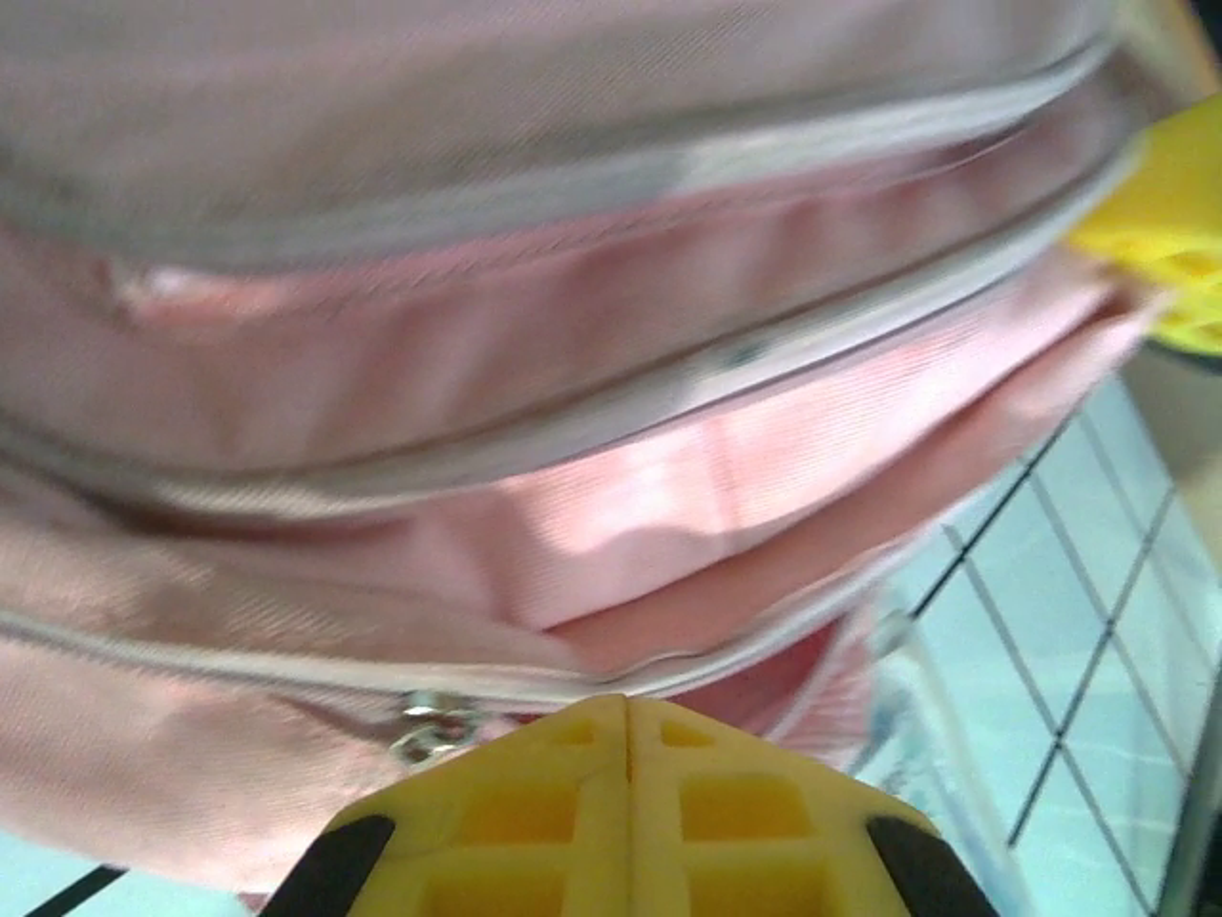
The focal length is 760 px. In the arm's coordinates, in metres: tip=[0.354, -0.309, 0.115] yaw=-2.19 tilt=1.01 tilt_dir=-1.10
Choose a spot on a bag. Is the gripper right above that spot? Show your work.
Bag: at (485, 363)
Going straight down, the gripper lands at: (345, 751)
Gap right in the image ≈ -0.016 m (measured in the arm's xy plane; from this camera angle, the point appears right of the landing spot)
Gap up in the image ≈ 0.052 m
Image right, in the arm's axes = (cos(yaw), sin(yaw)) = (cos(-2.19), sin(-2.19)) = (-0.580, -0.814)
Image up, in the arm's axes = (-sin(yaw), cos(yaw)) = (0.814, -0.580)
Move = gap right * image right + gap up * image up = -0.016 * (-0.580, -0.814) + 0.052 * (0.814, -0.580) = (0.052, -0.017) m
New position = tip + move = (0.354, -0.309) + (0.052, -0.017) = (0.406, -0.326) m
Length of the move = sqrt(0.052^2 + (-0.017)^2) = 0.055 m
Lined up (within 0.02 m)? 0.055 >= 0.02, so no
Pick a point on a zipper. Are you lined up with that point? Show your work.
Zipper: at (757, 144)
Going straight down, the gripper lands at: (345, 751)
Gap right in the image ≈ 0.011 m
Gap up in the image ≈ 0.086 m
Image right, in the arm's axes = (cos(yaw), sin(yaw)) = (cos(-2.19), sin(-2.19)) = (-0.580, -0.814)
Image up, in the arm's axes = (-sin(yaw), cos(yaw)) = (0.814, -0.580)
Move = gap right * image right + gap up * image up = 0.011 * (-0.580, -0.814) + 0.086 * (0.814, -0.580) = (0.064, -0.059) m
New position = tip + move = (0.354, -0.309) + (0.064, -0.059) = (0.418, -0.368) m
Length of the move = sqrt(0.064^2 + (-0.059)^2) = 0.087 m
Lined up (within 0.02 m)? 0.087 >= 0.02, so no
